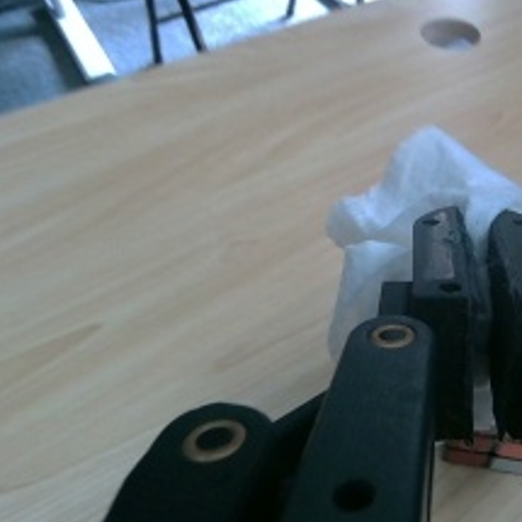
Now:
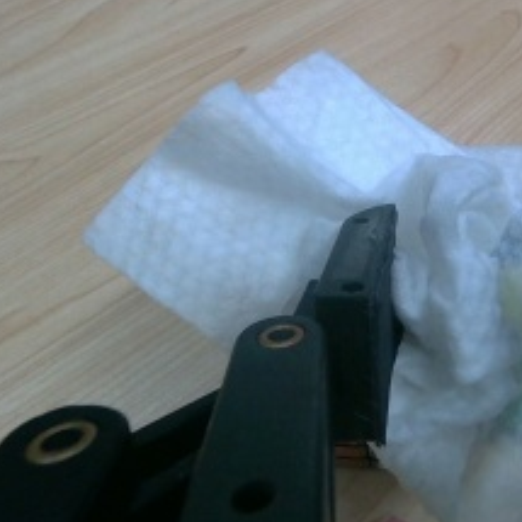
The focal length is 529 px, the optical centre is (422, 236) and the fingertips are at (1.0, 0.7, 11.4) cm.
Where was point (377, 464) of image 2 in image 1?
[493, 462]
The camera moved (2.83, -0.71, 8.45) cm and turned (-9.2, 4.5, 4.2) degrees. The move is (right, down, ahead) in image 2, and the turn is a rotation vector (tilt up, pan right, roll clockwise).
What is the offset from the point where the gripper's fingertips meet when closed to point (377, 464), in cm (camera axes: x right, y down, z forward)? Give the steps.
Same point in image 1: (493, 462)
Lens distortion: small
Without the rotation = (493, 462) rotated by (9.2, -4.5, -4.2) degrees = (461, 362)
Shift in y = 362 − 464 = -102 px
Pixels from centre = 362 − 236 = 126 px
Depth = (focal length × move down − pixels from centre × move ahead) / shift = (529 × (-0.71) − 126 × 8.45) / (-102) = (-375.59 − 1064.7) / (-102) = -1440.29 / (-102) = 14.1 cm
Right of the camera = (x − centre x) × depth / focal length = (377 − 422) × 14.1 / 529 = -1.2 cm
Down from the camera = (y − centre y) × depth / focal length = (464 − 236) × 14.1 / 529 = 6.1 cm
From the fingertips = (right, down, depth) − fingertips = (-1.2, 6.1, 14.1) − (1.0, 0.7, 11.4) = (-2.2, 5.4, 2.7) cm
Between the fingers? no
